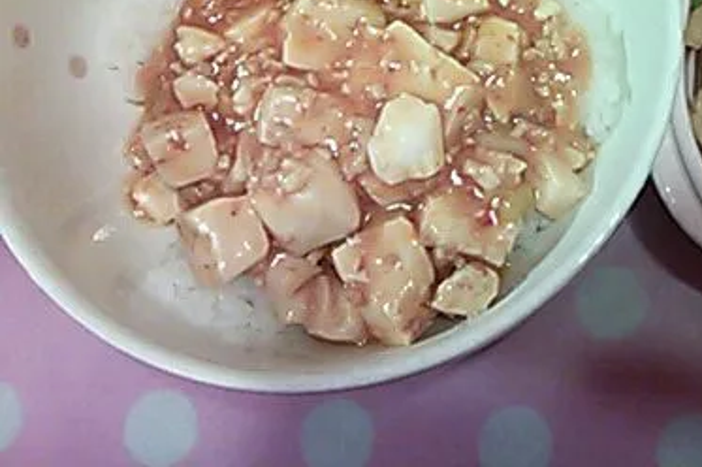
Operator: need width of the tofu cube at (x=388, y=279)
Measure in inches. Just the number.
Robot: 0.8
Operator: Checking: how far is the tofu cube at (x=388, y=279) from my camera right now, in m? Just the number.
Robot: 0.541
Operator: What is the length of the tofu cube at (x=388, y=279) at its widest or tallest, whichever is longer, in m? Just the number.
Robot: 0.031
